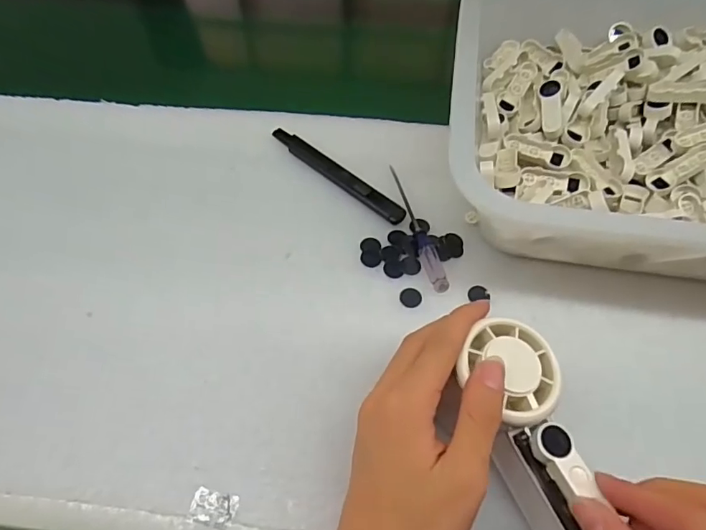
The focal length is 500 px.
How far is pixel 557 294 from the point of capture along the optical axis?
350mm

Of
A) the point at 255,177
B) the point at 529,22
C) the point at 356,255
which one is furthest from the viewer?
the point at 529,22

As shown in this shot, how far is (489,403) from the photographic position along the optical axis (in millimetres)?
234

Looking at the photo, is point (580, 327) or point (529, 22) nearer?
point (580, 327)

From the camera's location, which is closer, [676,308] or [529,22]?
[676,308]

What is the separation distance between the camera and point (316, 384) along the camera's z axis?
0.31 meters

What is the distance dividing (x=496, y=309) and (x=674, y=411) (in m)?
0.12

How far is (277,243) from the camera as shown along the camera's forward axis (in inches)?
14.60

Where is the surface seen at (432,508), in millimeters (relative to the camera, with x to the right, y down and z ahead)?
(34, 104, 214)

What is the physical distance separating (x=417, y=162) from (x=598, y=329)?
18.5 centimetres

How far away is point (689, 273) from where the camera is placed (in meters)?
0.34

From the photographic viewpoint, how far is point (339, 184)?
15.37 inches

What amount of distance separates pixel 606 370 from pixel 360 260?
0.583 ft

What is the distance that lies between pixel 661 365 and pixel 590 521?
5.89 inches

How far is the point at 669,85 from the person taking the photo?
0.39m

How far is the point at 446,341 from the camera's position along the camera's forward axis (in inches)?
10.02

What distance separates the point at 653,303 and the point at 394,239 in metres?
0.18

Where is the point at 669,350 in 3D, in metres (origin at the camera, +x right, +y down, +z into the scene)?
(0.208, 0.057, 0.329)

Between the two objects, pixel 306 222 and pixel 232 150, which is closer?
pixel 306 222

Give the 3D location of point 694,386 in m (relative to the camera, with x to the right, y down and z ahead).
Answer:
(0.217, 0.077, 0.317)

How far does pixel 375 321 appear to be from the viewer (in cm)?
34.0

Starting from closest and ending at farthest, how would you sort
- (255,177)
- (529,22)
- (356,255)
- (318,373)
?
(318,373)
(356,255)
(255,177)
(529,22)

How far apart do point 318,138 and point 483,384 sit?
0.843ft
